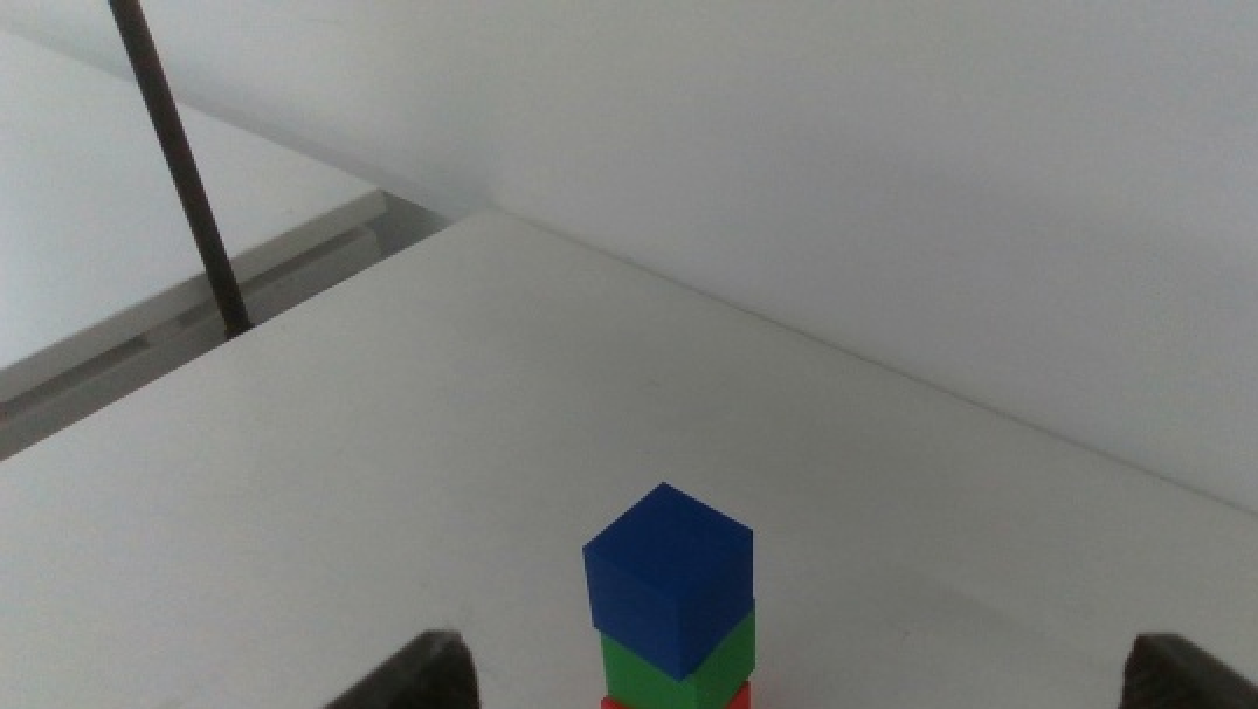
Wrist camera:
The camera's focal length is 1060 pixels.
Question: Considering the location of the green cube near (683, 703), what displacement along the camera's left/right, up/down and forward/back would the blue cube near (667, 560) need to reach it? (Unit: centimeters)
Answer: right: 0.4 cm / down: 6.5 cm / forward: 3.3 cm

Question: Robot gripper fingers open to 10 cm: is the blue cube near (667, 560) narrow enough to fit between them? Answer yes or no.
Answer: yes

